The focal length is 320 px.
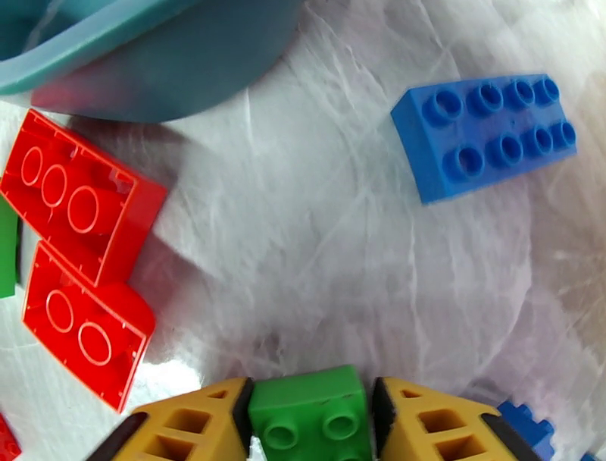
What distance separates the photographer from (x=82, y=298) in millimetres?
73

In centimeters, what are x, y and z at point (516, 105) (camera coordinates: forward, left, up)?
(7.6, -6.3, 3.9)

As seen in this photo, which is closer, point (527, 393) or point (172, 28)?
point (172, 28)

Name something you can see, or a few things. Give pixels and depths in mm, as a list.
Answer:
- small green brick (309,414): 74 mm

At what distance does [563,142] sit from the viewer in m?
0.075

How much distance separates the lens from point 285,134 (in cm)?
9.4

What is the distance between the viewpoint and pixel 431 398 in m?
0.073

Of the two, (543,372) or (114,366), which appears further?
(543,372)

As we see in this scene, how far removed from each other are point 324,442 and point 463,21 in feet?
0.518

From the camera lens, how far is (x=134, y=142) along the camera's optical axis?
92 mm

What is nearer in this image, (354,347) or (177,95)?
(177,95)

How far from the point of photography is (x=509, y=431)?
52 mm

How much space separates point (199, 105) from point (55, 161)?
0.174 feet

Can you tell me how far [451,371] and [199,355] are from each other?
0.281 feet

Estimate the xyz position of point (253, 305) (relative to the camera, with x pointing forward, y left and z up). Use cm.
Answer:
(9.3, 1.7, -2.2)

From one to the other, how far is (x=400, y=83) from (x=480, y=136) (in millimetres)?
34

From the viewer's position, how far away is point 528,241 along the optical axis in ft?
0.318

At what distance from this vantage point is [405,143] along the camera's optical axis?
9.2 centimetres
